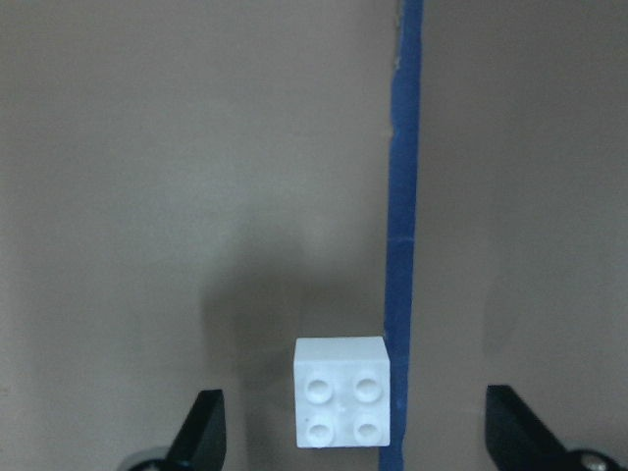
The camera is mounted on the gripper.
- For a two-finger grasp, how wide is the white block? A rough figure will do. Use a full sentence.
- From the image, the width of the white block is estimated at 3 centimeters.
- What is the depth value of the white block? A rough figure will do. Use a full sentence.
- The camera sees the white block at a depth of 15 centimeters.
